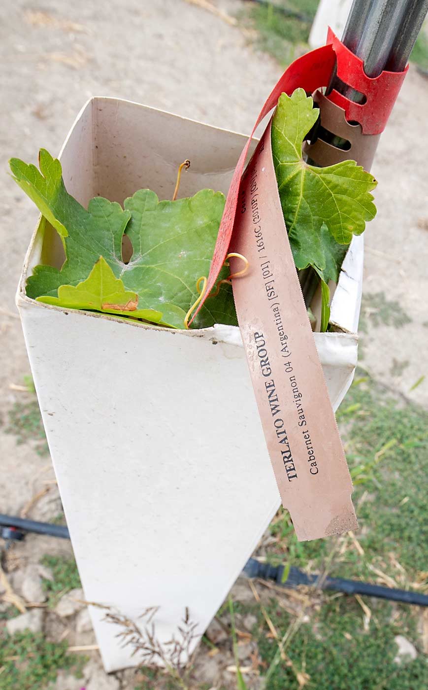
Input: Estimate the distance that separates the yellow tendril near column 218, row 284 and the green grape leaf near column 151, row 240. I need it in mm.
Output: 36 mm
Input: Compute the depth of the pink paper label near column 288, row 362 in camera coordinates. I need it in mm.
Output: 259 mm
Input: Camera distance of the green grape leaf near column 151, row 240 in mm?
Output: 305 mm
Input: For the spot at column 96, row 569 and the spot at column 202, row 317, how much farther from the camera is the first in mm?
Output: 114 mm
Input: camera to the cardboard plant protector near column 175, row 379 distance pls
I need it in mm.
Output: 287 mm
